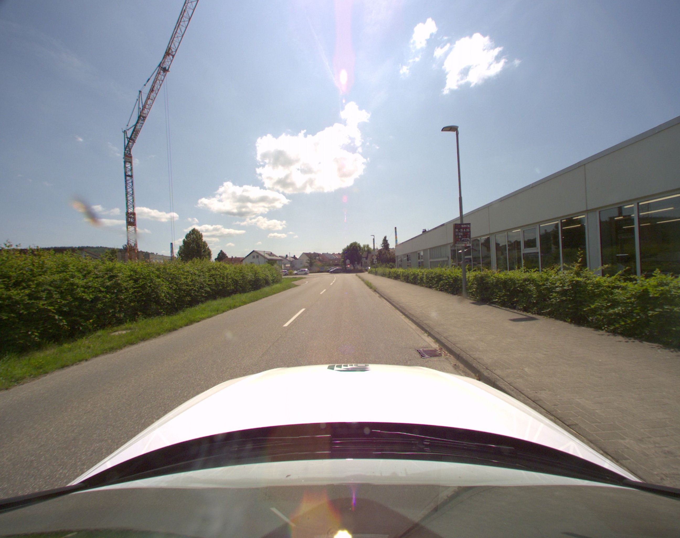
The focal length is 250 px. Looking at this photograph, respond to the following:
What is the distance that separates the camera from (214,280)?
14.2 m

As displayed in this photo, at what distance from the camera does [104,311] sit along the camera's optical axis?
298 inches

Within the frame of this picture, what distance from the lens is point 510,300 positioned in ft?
23.9

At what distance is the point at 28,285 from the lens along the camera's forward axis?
558 cm

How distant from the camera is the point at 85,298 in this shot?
702 centimetres

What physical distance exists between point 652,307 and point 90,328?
12.0 m

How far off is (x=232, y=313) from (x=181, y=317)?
74.4 inches

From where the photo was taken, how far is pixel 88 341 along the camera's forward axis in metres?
6.38

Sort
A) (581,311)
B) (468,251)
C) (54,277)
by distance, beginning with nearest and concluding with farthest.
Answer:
(581,311) < (54,277) < (468,251)

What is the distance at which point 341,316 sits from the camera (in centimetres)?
807

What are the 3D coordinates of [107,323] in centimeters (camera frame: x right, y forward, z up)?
(-716, 768, -166)

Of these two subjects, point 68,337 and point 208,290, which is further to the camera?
point 208,290

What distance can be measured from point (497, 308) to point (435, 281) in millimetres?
6546

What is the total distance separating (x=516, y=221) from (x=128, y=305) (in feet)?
49.4

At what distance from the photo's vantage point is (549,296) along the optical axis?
5855mm

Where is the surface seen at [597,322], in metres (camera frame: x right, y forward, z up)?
(4.79, 4.81, -1.03)

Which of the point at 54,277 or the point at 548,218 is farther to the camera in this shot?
the point at 548,218

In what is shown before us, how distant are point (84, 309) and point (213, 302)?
6.14 metres

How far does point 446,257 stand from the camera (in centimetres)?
1917

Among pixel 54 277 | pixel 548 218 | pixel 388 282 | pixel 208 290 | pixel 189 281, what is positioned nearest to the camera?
pixel 54 277

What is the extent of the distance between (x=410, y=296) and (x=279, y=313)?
592 centimetres

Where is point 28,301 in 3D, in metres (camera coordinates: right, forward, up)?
(-6.65, 5.36, -0.72)

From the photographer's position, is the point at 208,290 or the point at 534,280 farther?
the point at 208,290
